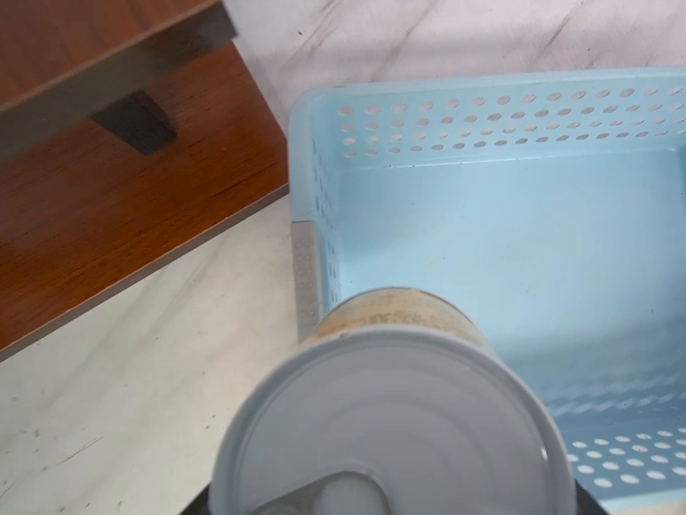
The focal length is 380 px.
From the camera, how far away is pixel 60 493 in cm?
26.4

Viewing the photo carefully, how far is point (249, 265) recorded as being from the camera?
0.277m

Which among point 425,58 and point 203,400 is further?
point 425,58

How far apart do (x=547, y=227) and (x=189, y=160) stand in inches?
10.07

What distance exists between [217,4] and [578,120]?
8.40 inches

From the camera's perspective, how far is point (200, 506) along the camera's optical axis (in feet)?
0.268

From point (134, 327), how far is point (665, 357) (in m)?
0.377

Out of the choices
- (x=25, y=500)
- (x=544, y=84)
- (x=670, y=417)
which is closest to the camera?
(x=544, y=84)

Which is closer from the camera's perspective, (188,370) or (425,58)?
(188,370)

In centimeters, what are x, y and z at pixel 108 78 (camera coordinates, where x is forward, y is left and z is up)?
(12.9, 6.9, 5.0)

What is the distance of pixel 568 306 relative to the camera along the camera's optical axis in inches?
9.94

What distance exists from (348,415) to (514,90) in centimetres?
19.5

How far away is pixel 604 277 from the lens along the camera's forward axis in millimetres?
253

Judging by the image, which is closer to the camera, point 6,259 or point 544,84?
point 544,84

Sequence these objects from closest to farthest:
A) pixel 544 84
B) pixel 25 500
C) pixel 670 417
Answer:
pixel 544 84
pixel 670 417
pixel 25 500

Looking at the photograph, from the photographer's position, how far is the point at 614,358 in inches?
9.59

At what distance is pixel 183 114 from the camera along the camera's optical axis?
0.280 m

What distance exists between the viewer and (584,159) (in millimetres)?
266

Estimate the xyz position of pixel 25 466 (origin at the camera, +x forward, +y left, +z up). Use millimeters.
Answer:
(269, 201, -128)

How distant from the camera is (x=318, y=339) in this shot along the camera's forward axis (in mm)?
76

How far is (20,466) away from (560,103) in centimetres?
39.9

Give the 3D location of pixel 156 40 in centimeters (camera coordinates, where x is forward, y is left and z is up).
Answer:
(12.4, 5.3, 5.9)

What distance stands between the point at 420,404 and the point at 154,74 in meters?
0.127
